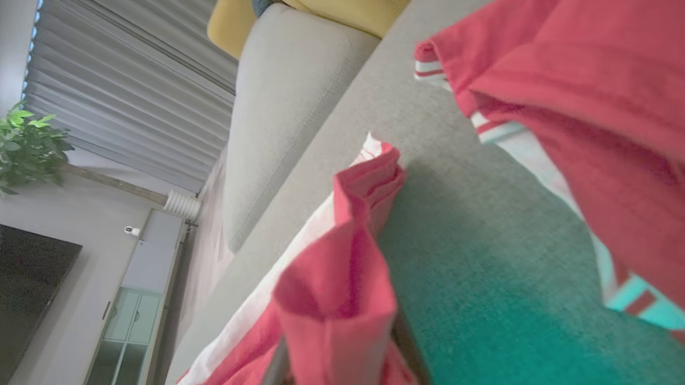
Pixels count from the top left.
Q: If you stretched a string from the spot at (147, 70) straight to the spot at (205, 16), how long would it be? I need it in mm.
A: 877 millimetres
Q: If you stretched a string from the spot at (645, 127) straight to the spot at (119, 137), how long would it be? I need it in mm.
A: 4355 millimetres
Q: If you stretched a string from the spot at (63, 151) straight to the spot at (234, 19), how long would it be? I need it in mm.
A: 2113 millimetres
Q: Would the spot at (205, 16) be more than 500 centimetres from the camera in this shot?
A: no
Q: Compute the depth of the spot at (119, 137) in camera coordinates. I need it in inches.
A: 132.0 inches
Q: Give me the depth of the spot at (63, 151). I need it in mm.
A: 2634 millimetres
